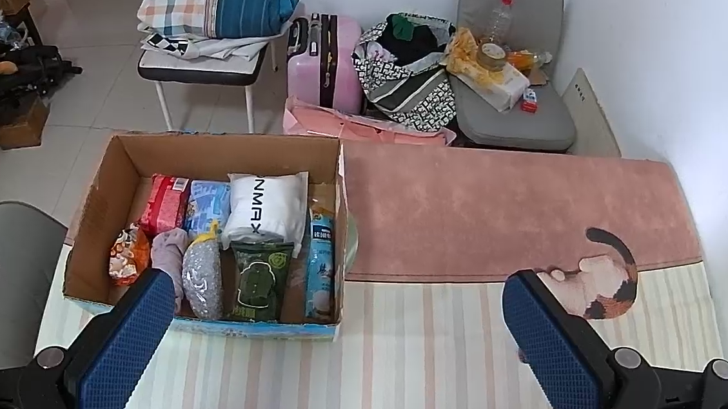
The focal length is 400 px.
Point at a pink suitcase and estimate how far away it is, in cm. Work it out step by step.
Pixel: (320, 71)
Opposite edges: (287, 63), (353, 63)
Span in the image = 353 - 287 = 66 px
Real span ~ 19.3 cm
Distance = focal length * real span / span in the image = 400 * 19.3 / 66 = 117.0 cm
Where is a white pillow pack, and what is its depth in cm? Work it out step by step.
Pixel: (267, 208)
Opposite edges: (230, 206), (305, 214)
Span in the image = sqrt((305 - 230)**2 + (214 - 206)**2) = 75 px
Real span ~ 10.0 cm
Distance = focal length * real span / span in the image = 400 * 10.0 / 75 = 53.3 cm
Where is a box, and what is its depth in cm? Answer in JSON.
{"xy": [19, 129], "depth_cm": 138.9}
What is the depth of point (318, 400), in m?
0.418
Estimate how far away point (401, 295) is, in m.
0.508
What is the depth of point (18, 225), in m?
0.462
